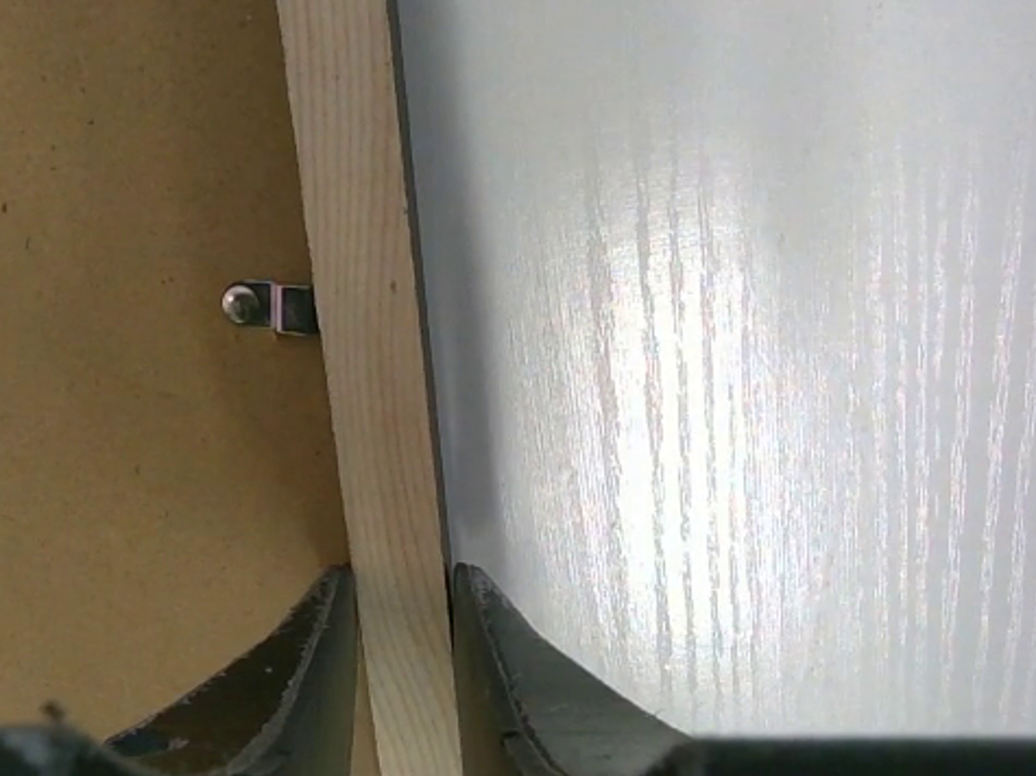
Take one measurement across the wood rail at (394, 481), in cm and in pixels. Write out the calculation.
Real size ≈ 1.5 cm
Endpoints: (340, 487), (434, 477)
Size in pixels = √((434 - 340)² + (487 - 477)²) = 95 px
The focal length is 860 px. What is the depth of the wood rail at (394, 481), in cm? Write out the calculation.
Distance = focal length · real size / size in pixels = 860 · 1.5 / 95 = 13.6 cm
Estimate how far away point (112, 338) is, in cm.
14.5
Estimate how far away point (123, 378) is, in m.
0.147
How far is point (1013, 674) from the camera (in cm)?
16.0
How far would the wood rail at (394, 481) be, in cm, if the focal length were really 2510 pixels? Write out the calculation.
Distance = focal length · real size / size in pixels = 2510 · 1.5 / 95 = 39.6 cm
